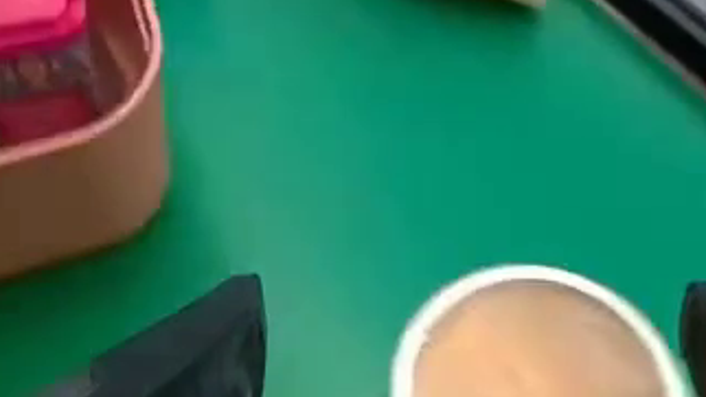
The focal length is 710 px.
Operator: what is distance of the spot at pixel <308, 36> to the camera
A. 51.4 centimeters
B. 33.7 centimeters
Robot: B
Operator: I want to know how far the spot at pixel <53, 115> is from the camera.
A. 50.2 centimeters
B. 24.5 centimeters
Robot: B
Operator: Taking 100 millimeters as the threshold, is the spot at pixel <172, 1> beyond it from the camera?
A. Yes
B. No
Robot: A
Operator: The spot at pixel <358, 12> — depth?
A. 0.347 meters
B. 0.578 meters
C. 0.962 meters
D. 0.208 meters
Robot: A
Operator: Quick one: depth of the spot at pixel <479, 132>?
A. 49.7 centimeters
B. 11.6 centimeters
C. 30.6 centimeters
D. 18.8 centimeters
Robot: C
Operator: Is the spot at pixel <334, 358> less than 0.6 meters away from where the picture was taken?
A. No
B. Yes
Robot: B
